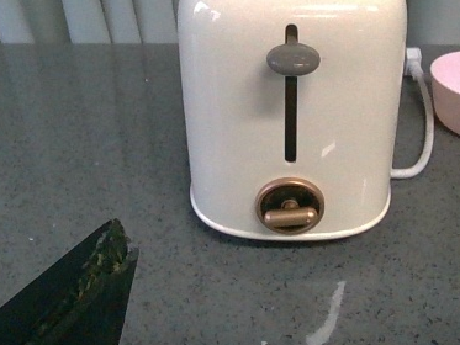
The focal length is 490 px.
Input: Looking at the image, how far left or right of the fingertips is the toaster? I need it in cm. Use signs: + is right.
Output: -0.3
